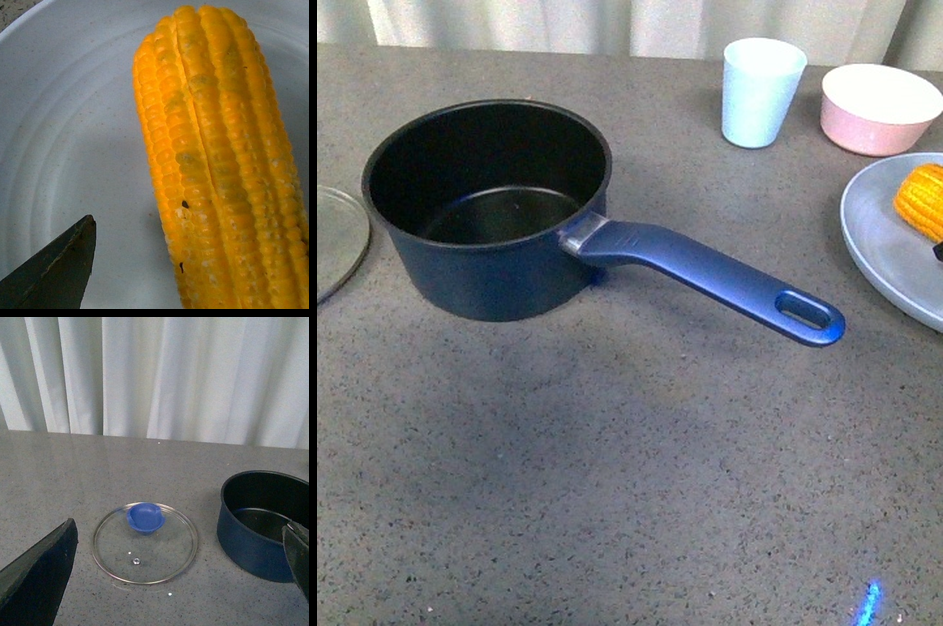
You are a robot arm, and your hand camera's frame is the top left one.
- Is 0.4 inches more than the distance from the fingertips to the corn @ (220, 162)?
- no
